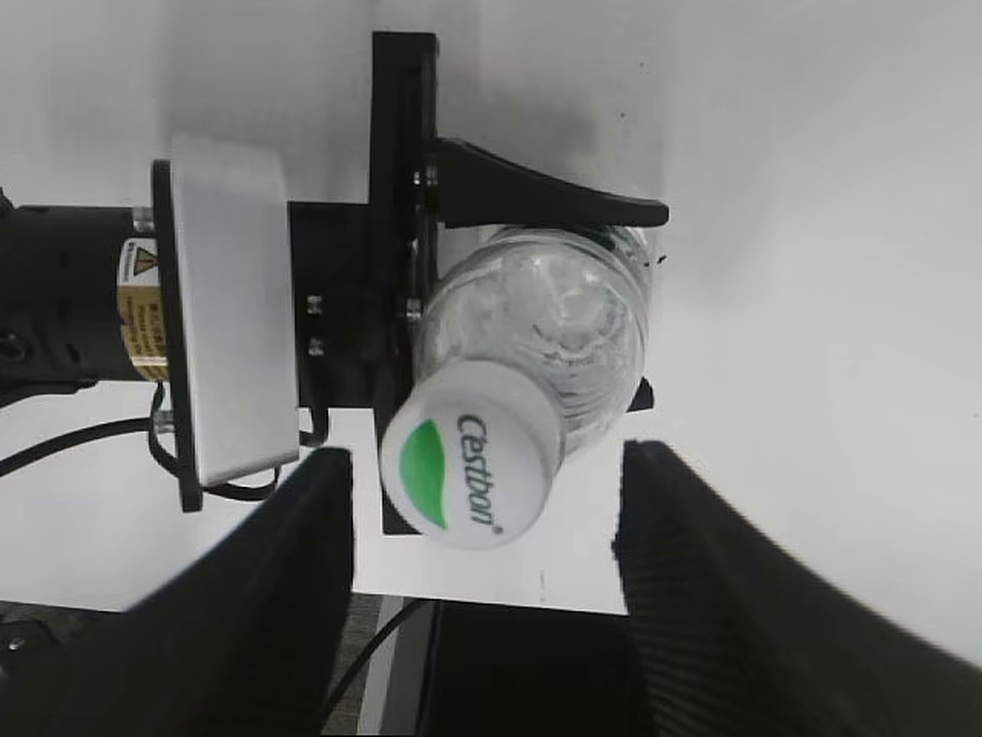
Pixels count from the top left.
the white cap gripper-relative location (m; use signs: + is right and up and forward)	(-0.003, 0.003, 0.011)
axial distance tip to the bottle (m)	0.067
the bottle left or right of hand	right
